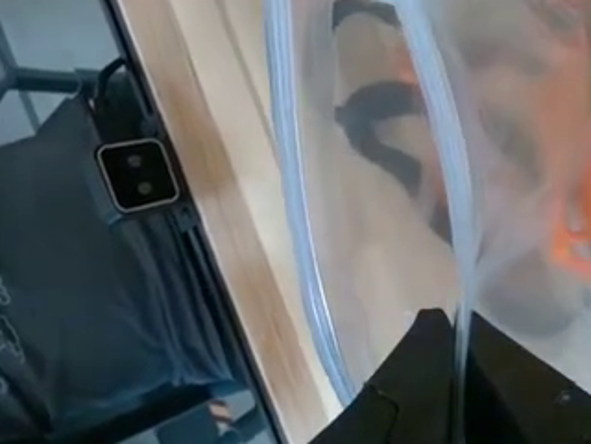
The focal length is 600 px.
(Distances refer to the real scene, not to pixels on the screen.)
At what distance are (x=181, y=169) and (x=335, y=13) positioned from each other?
166mm

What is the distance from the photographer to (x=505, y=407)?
0.223 feet

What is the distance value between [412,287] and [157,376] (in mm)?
557

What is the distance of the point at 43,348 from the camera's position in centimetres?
72.8

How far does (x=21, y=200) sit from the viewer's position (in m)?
0.754

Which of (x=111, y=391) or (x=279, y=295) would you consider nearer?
(x=279, y=295)

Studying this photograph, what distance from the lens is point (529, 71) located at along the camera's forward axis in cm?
23.5

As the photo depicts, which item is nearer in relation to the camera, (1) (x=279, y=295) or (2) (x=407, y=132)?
(2) (x=407, y=132)

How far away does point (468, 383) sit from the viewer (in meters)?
0.082

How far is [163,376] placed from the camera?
792 mm

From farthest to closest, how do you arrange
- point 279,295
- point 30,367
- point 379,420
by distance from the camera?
1. point 30,367
2. point 279,295
3. point 379,420

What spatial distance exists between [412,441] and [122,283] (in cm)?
71.5

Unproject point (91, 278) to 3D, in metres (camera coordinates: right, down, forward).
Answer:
(-0.229, 0.065, 0.738)

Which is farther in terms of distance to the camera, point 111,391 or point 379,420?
point 111,391

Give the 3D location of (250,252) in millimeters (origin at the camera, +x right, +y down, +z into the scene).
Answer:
(-27, 19, 392)

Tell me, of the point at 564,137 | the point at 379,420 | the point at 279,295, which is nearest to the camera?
the point at 379,420

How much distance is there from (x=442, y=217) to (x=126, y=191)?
0.672 feet

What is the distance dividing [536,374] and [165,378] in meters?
0.768

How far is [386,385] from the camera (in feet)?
0.240

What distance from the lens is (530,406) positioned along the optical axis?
6.6cm

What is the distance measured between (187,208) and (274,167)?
0.095m

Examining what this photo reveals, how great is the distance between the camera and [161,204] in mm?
404

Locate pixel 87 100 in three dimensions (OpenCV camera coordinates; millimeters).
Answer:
(-130, -78, 416)
